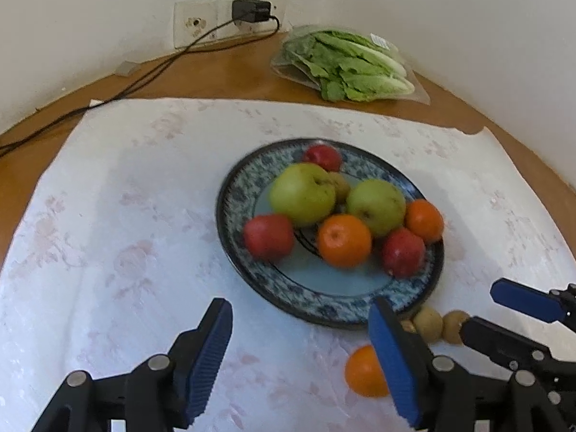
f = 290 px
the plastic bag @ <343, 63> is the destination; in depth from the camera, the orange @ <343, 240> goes farther
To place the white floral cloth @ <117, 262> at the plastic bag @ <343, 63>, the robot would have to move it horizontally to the right in the image.
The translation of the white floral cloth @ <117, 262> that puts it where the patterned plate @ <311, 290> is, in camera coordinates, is 13cm right, 2cm down and 1cm forward.
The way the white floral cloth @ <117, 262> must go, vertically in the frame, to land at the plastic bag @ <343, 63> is up.
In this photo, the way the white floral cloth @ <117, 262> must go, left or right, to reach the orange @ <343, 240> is right.
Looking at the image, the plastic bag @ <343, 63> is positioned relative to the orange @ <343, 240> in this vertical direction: up.
